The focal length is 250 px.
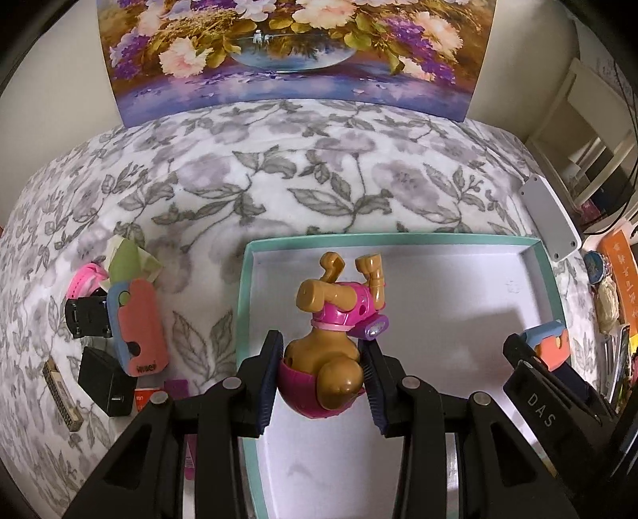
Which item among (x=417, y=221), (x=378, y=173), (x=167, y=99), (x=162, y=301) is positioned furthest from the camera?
(x=167, y=99)

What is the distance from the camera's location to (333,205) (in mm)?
214

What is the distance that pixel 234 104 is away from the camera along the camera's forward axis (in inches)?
11.27

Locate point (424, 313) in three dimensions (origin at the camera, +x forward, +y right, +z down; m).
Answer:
(0.177, 0.083, 0.030)

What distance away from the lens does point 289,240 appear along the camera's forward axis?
165mm

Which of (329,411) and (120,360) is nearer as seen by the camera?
(329,411)

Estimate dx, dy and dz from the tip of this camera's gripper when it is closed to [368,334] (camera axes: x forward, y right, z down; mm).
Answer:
(-29, 22, -9)

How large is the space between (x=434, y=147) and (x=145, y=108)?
0.45m

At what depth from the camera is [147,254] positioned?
15.7 centimetres

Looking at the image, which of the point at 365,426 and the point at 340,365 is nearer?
the point at 340,365

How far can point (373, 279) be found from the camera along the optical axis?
0.11m

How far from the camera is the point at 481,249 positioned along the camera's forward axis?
0.19m

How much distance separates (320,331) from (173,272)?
0.15m

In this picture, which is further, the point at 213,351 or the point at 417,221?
the point at 417,221

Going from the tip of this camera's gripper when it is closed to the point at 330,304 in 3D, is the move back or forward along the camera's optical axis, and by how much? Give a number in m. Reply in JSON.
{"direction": "back", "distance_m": 0.034}

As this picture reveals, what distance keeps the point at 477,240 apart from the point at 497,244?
0.109 ft

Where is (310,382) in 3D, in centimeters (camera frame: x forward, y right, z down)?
(8.5, -0.3, 4.0)

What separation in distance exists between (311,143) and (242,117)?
4.58 inches

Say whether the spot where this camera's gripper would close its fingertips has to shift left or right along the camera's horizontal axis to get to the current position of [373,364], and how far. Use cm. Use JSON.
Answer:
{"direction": "right", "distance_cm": 2.2}

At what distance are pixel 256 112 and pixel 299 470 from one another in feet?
1.28

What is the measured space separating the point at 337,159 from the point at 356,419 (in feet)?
0.78

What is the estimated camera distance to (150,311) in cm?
14.4

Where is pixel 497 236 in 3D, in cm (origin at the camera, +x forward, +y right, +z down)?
(17.8, 16.5, -3.4)

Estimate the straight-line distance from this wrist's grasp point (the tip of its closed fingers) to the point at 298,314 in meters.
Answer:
0.05

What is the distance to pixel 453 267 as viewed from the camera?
0.636 feet

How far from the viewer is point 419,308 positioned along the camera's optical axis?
178 millimetres

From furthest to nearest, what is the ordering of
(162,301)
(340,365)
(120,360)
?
1. (162,301)
2. (120,360)
3. (340,365)
